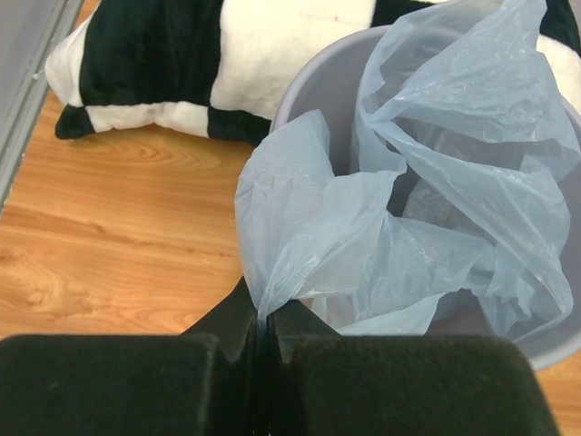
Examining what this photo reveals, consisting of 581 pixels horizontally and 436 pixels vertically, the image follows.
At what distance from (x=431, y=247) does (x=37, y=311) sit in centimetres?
41.0

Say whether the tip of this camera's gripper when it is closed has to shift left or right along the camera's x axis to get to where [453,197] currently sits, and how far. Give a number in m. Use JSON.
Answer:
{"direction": "right", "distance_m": 0.104}

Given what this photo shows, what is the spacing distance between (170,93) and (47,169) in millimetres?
189

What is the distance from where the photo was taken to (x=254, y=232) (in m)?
0.121

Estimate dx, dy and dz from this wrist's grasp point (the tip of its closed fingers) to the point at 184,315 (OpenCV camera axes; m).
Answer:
(-0.112, 0.092, 0.294)

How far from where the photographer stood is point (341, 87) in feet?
0.930

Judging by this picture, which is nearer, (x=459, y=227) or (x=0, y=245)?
(x=459, y=227)

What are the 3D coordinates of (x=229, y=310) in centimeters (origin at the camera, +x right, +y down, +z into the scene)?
(-1.6, 2.3, 9.7)

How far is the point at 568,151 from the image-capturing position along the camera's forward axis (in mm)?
249

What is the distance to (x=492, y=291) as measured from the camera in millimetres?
252

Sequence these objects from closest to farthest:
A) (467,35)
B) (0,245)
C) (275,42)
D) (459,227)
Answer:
(467,35) < (459,227) < (275,42) < (0,245)

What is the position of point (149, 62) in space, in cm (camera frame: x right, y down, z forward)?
(-14.6, -16.1, 39.5)

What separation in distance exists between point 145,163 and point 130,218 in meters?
0.076

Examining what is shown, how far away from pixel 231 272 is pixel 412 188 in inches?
11.09

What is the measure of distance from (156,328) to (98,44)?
309 mm

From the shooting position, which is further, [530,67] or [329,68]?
[329,68]

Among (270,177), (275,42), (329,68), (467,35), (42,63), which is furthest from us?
(42,63)

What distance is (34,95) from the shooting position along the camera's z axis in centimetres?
52.8

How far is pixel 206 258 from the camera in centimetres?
47.2

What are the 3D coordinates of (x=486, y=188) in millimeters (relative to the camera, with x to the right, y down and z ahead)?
(110, -17, 229)

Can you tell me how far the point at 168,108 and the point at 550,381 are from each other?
0.585 metres

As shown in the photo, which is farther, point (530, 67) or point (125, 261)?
point (125, 261)

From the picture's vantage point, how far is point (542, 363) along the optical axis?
223 millimetres

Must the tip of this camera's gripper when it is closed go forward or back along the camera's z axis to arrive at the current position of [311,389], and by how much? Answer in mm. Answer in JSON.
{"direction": "back", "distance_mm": 113}

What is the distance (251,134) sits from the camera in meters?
0.446

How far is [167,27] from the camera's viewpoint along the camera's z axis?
1.263 ft

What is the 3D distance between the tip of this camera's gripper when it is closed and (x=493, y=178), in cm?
15.2
